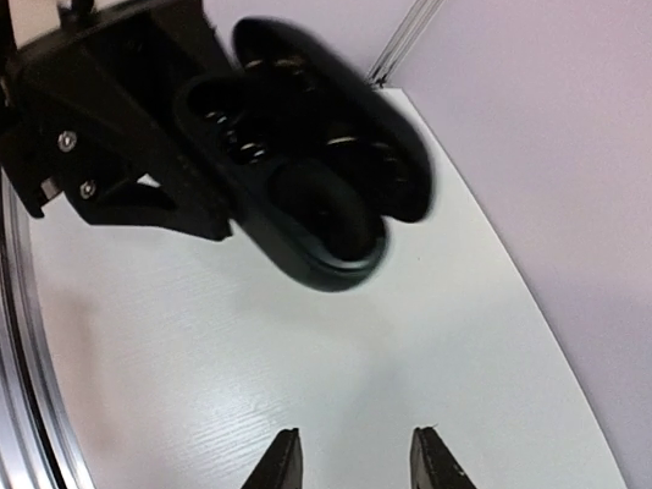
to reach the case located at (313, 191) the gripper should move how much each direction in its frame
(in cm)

0.9 centimeters to the left / 5.7 centimeters up / 2.3 centimeters forward

